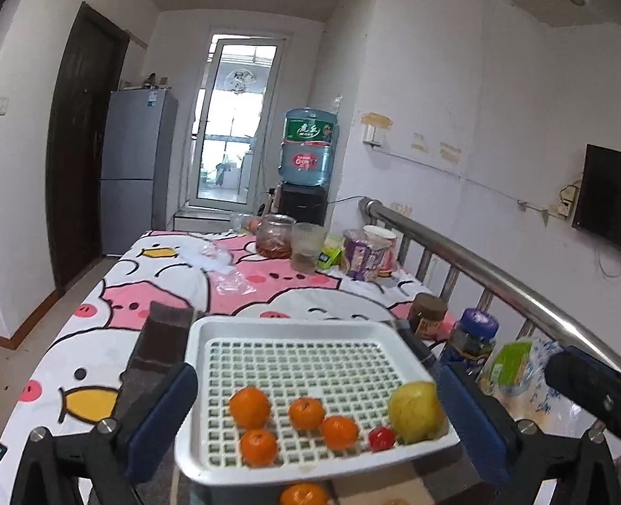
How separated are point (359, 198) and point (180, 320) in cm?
105.6

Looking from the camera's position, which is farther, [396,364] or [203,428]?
[396,364]

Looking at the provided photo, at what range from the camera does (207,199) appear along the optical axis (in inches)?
117.21

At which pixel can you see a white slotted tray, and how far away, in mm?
[290,331], 419 mm

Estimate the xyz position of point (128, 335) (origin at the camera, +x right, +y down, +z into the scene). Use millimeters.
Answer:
(-279, 119, 363)

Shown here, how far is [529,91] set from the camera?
1196 millimetres

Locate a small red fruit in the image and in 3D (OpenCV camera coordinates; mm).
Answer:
[380,438], at (72, 187, 244)

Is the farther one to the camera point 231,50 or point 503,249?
point 231,50

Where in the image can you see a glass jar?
(276,235)

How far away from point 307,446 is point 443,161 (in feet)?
4.677

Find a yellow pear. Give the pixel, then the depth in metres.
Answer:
[416,411], 0.250 metres

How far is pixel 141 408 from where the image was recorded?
2.70 inches

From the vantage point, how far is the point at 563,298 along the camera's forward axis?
3.625 feet

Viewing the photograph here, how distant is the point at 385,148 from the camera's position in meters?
1.243

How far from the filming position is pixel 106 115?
170.0 cm

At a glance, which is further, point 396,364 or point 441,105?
point 441,105

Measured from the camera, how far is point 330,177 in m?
1.369

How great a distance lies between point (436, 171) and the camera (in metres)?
1.322

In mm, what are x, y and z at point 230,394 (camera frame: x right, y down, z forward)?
(-96, 165, 302)

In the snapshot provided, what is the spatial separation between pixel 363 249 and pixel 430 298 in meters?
0.214

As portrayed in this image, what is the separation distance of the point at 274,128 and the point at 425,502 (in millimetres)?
2918
